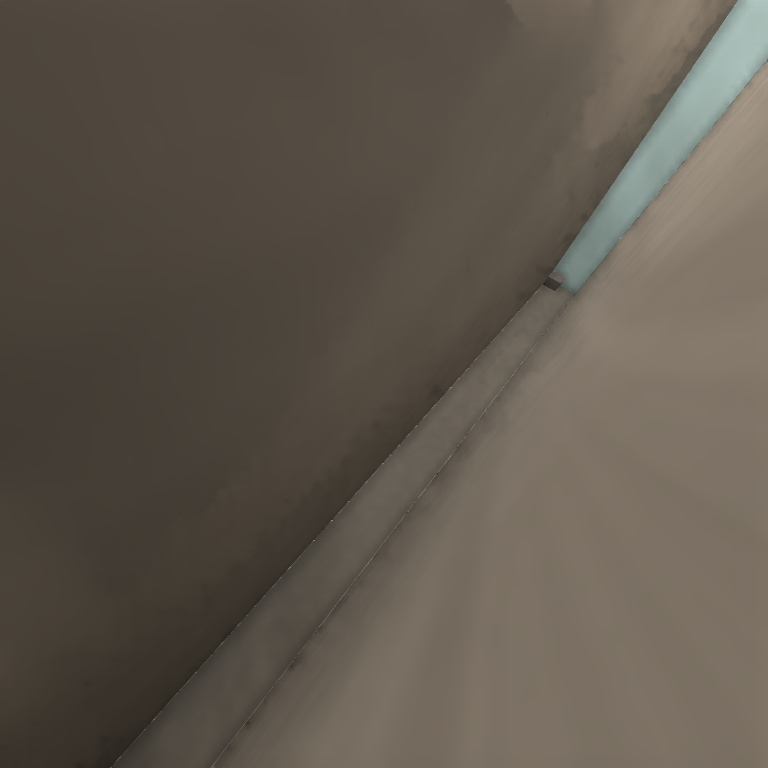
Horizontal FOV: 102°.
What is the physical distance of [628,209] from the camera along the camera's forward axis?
1429 millimetres

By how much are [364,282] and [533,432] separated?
0.188 meters

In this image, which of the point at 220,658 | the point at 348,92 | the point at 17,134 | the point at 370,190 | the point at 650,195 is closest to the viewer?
the point at 17,134

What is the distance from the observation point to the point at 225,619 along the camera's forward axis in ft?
2.304

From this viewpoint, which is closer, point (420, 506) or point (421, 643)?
point (421, 643)

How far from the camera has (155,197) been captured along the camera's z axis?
12.1cm

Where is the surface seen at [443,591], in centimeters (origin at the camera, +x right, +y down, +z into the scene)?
(2.4, 8.5, 12.6)

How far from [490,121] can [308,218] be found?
21.8cm

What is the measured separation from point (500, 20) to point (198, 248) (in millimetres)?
256

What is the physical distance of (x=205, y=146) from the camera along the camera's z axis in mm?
124

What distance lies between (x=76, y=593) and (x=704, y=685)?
0.358 m

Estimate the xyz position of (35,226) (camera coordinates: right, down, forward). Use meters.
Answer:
(-0.115, -0.052, 0.101)

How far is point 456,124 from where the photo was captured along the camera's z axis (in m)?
0.242

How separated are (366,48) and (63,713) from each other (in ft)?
2.192

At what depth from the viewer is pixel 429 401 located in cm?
112.0

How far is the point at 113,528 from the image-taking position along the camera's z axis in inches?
8.69

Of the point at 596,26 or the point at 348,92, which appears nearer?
the point at 348,92

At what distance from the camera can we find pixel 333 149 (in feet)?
0.558

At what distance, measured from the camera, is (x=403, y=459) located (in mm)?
1182

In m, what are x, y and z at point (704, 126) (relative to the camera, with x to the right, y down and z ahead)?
(1.197, -0.962, 1.146)

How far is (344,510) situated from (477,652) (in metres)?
1.073

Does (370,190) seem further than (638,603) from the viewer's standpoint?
Yes

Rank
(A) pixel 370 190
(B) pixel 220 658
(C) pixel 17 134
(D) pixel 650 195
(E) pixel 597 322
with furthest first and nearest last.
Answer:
(D) pixel 650 195, (B) pixel 220 658, (E) pixel 597 322, (A) pixel 370 190, (C) pixel 17 134
